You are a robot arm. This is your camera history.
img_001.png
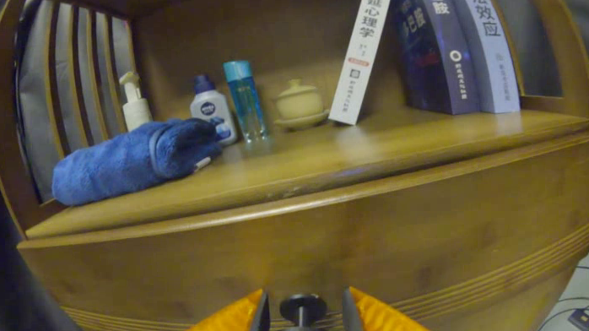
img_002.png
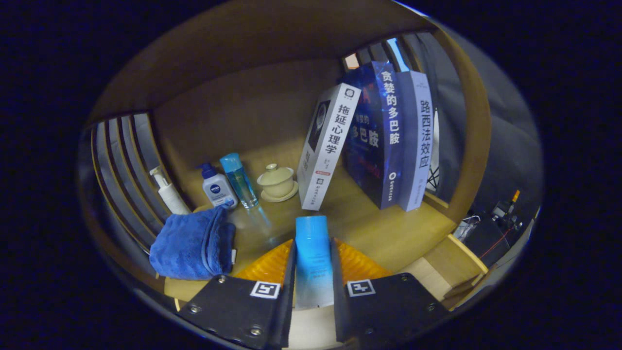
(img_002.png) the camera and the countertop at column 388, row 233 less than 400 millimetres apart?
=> Yes
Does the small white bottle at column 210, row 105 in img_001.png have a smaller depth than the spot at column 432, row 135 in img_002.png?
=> No
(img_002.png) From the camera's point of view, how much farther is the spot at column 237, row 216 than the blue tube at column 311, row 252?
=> Roughly 185 millimetres
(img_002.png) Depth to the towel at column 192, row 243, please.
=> Roughly 164 millimetres
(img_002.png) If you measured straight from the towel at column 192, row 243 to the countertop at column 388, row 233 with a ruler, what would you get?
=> Roughly 294 millimetres
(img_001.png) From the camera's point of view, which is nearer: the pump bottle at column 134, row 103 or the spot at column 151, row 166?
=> The spot at column 151, row 166
